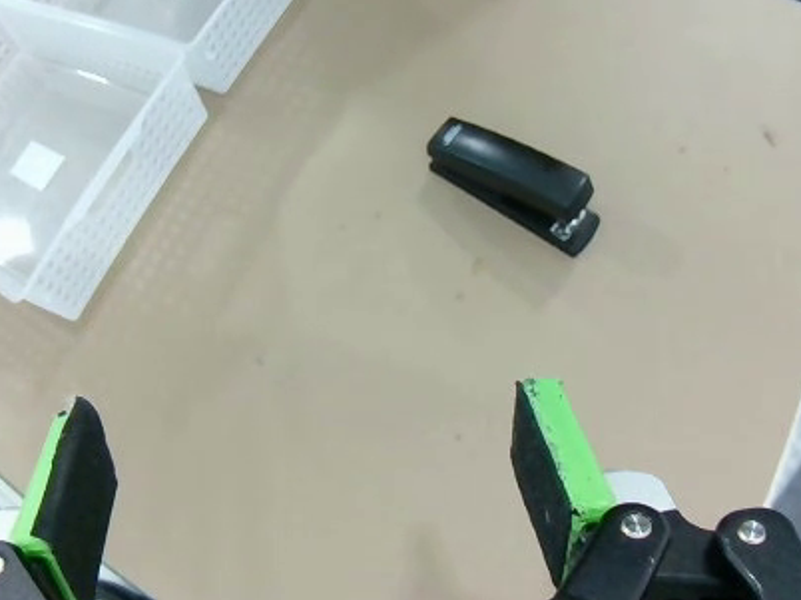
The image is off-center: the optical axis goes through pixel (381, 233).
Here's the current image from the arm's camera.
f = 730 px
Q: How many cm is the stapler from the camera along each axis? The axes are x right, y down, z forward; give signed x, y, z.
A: (8.0, -3.0, 42.8)
